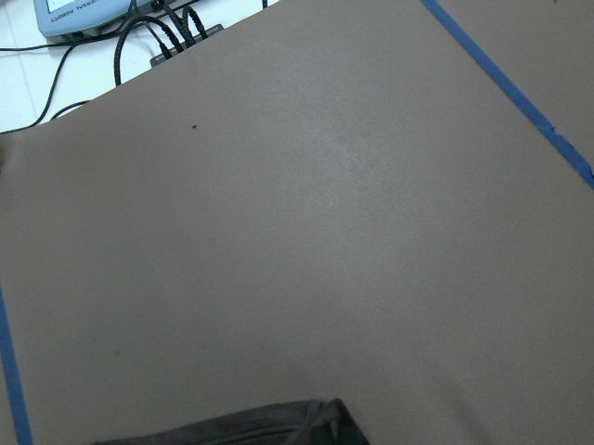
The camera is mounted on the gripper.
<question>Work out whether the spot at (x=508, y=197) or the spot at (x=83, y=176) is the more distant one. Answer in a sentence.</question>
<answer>Of the spot at (x=508, y=197) and the spot at (x=83, y=176), the more distant from the viewpoint is the spot at (x=83, y=176).</answer>
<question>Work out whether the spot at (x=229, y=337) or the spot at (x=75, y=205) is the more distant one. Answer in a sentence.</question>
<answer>Of the spot at (x=229, y=337) and the spot at (x=75, y=205), the more distant from the viewpoint is the spot at (x=75, y=205).</answer>
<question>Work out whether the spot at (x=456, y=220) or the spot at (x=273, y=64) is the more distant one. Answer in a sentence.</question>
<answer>Of the spot at (x=456, y=220) and the spot at (x=273, y=64), the more distant from the viewpoint is the spot at (x=273, y=64).</answer>
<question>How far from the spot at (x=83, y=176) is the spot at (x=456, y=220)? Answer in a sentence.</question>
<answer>The spot at (x=83, y=176) lies at a distance from the spot at (x=456, y=220) of about 11.2 inches.</answer>
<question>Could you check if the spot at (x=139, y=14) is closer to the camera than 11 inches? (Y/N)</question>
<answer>N</answer>
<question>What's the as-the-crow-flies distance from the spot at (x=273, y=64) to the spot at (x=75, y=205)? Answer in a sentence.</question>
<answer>Between the spot at (x=273, y=64) and the spot at (x=75, y=205), the distance is 7.6 inches.</answer>
